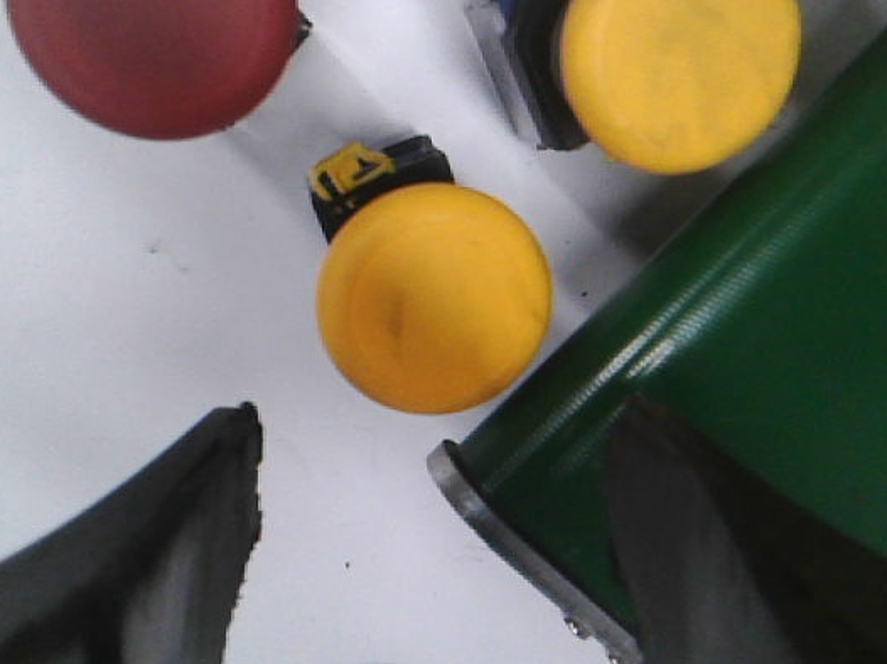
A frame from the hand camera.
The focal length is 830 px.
If a flashlight at the red button seen at <154, 12> were aimed straight at the yellow button seen at <682, 21>, which way across the photo would its beam point, left or right?
1) right
2) left
-> 1
Slicing the image top to bottom at a point between the yellow button seen at <682, 21> and the red button seen at <154, 12>, would the red button seen at <154, 12> be in the right or left half?
1) right
2) left
-> 2
